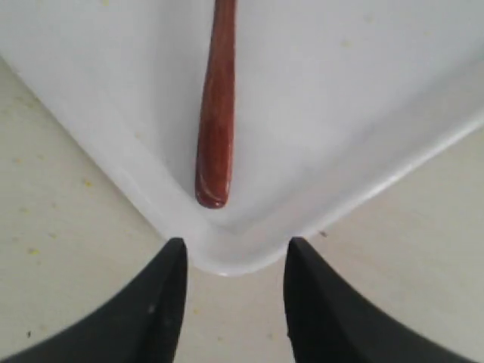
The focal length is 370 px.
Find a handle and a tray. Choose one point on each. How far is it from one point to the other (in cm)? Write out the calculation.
Handle: pixel (215, 132), depth ≈ 15.6 cm
Tray: pixel (357, 90), depth ≈ 15.5 cm
Difference in the image plane ≈ 6.1 cm
Depth difference = 15.6 - 15.5 = 0.1 cm
Distance = sqrt(difference in the image plane^2 + depth difference^2) = sqrt(6.1^2 + 0.1^2) = 6.1 cm
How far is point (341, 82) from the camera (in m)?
0.15
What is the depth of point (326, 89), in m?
0.15
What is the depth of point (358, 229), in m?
0.18
